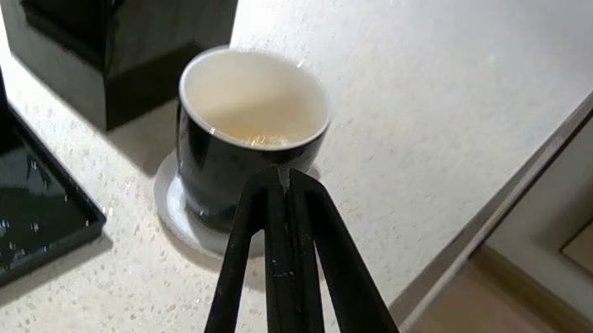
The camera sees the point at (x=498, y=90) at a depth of 56.7 cm.
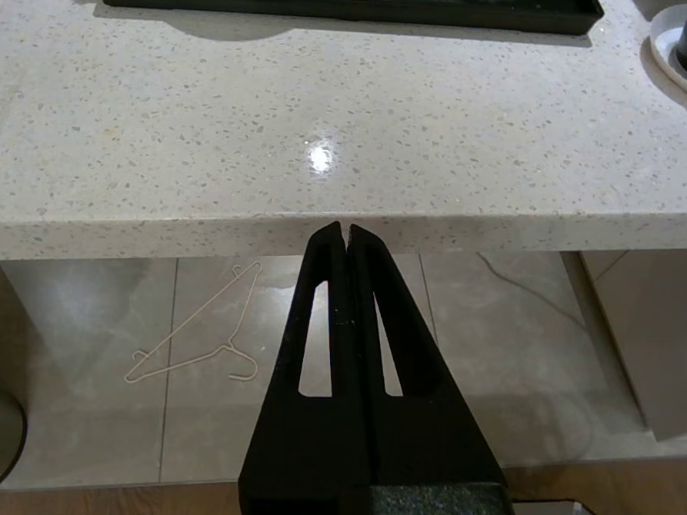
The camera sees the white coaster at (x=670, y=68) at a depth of 36.0 cm.
